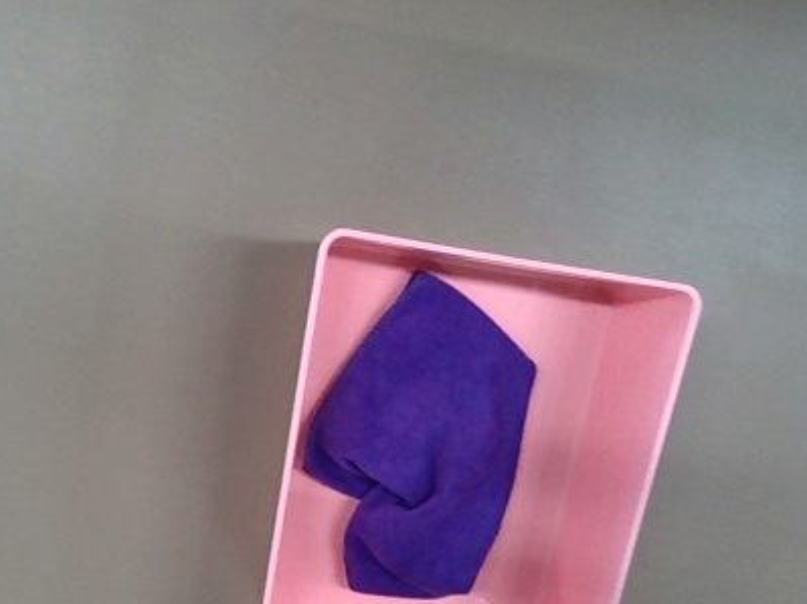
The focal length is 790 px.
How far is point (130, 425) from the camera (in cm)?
58.7
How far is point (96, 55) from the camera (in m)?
0.526
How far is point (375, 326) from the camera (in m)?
0.578
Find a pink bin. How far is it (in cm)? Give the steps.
Location: (609, 338)
Opposite edges: (286, 461), (639, 520)
Size in the image = √((639 - 286)² + (520 - 461)²) = 358 px
Actual size ≈ 25.2 cm
Depth = focal length · actual size / size in the image = 790 · 25.2 / 358 = 55.6 cm
